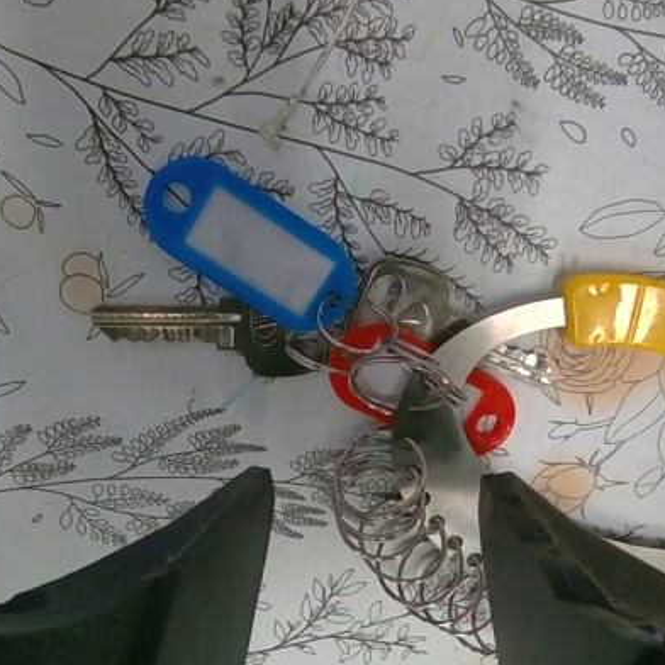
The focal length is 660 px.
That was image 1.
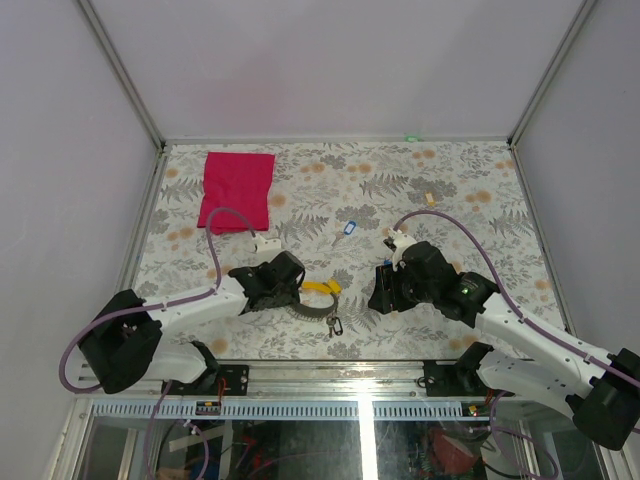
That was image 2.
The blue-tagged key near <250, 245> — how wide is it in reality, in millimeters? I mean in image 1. Approximately 22 mm.
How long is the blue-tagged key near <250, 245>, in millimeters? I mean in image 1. Approximately 50 mm.
